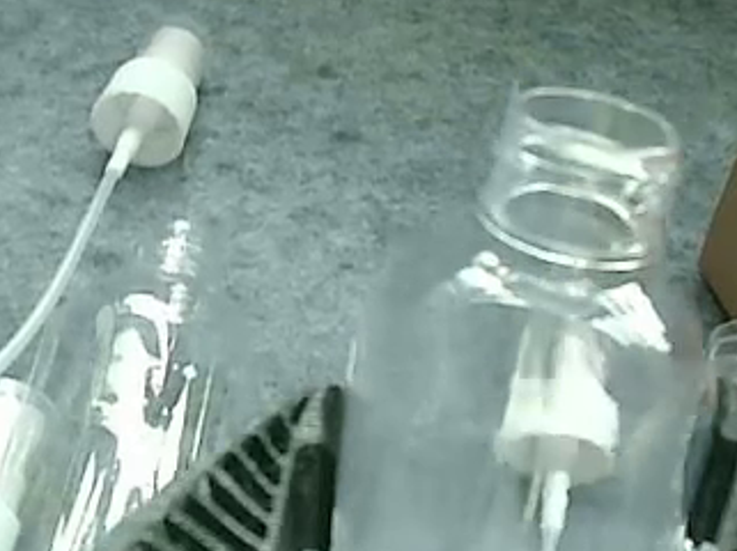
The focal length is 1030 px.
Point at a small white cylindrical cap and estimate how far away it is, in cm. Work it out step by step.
Position in the image: (148, 97)
Endpoints: (115, 73), (193, 112)
Size in the image = sqrt((193 - 115)**2 + (112 - 73)**2) = 87 px
True size ~ 2.1 cm
Distance from the camera = focal length * true size / size in the image = 1030 * 2.1 / 87 = 24.9 cm
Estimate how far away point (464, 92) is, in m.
0.305
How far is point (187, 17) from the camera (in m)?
0.311
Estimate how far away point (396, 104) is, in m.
0.298
